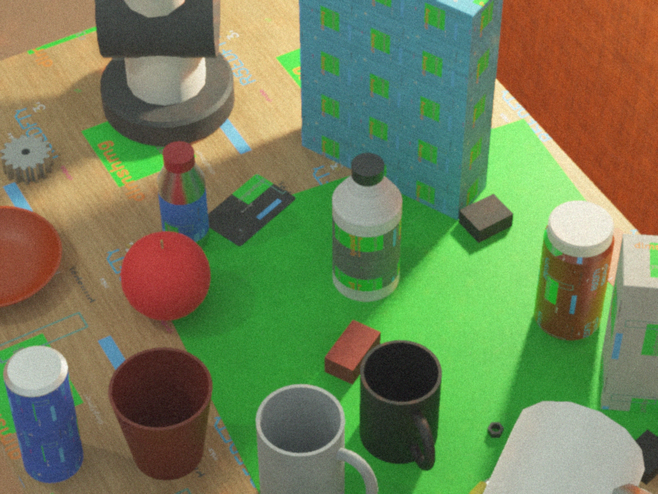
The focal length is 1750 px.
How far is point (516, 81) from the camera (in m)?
2.337
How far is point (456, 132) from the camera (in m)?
1.661
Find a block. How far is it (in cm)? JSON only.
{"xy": [351, 351], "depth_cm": 160.8}
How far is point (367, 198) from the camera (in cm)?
159.0
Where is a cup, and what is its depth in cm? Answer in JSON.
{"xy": [163, 403], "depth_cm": 156.1}
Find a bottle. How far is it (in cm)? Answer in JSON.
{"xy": [183, 193], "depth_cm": 165.6}
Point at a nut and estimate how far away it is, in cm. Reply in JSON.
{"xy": [495, 433], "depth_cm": 156.4}
